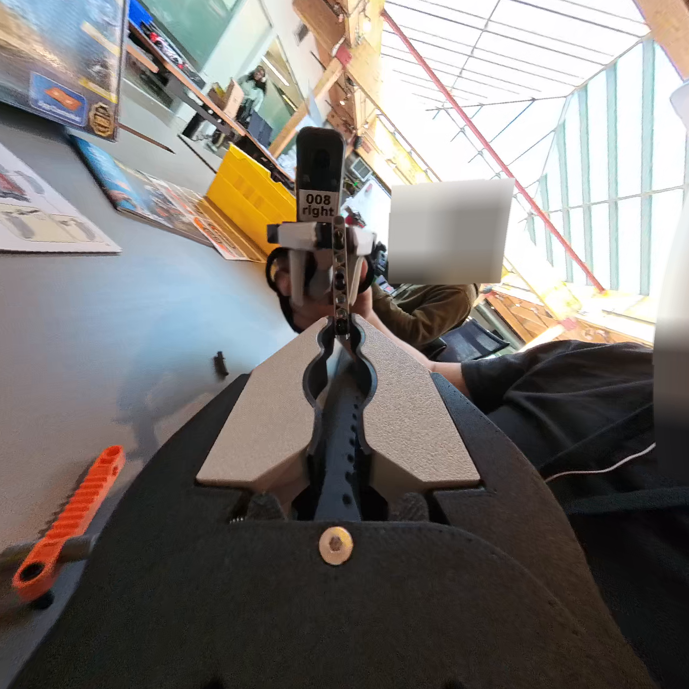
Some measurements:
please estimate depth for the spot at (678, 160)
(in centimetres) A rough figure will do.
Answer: 381 cm
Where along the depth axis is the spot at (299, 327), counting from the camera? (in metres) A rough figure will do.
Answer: 0.27 m
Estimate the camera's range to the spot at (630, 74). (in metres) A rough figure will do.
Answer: 4.00 m
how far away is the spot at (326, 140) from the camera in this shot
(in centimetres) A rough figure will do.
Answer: 26 cm
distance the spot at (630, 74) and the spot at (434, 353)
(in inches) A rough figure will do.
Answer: 230 in
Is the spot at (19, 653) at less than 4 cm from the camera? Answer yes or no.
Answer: no
